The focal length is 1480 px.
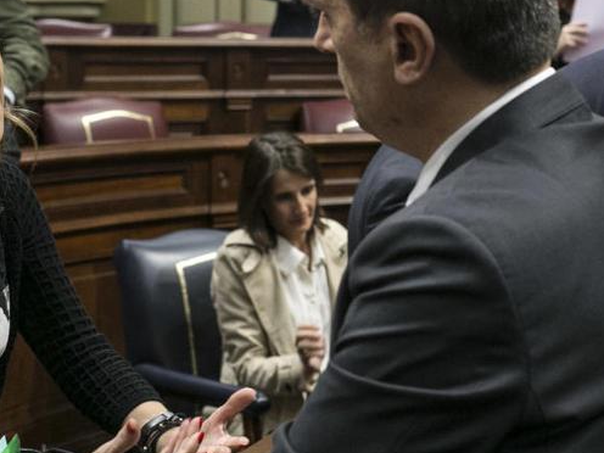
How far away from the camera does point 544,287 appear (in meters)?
1.03

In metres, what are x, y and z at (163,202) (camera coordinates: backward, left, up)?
(-4.52, 0.42, 0.07)

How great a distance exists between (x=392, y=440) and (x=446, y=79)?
0.28 metres

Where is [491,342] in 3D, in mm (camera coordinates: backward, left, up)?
(-1011, -128, -79)

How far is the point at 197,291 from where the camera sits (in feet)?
11.6

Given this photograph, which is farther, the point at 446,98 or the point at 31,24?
the point at 31,24

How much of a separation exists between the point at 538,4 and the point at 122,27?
26.6 feet

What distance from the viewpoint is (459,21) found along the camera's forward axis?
110cm

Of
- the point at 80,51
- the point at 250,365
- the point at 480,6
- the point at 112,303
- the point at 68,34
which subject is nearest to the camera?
the point at 480,6

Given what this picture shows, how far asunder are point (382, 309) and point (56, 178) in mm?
3247

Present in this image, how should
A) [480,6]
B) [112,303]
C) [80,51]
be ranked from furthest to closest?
[80,51]
[112,303]
[480,6]

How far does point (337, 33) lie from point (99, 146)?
10.6 ft

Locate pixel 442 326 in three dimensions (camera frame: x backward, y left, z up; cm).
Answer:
(-101, -9, -7)

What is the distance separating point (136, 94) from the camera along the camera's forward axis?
20.4 feet

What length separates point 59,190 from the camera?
165 inches

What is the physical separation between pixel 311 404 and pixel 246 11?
9.71 metres

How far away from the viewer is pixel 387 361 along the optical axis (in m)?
1.02

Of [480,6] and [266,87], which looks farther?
[266,87]

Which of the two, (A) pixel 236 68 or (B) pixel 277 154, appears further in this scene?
(A) pixel 236 68

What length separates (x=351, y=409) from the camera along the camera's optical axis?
104cm

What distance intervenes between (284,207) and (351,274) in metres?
2.41

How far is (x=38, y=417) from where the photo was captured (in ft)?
13.1

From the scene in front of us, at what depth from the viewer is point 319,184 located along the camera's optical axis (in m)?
3.57
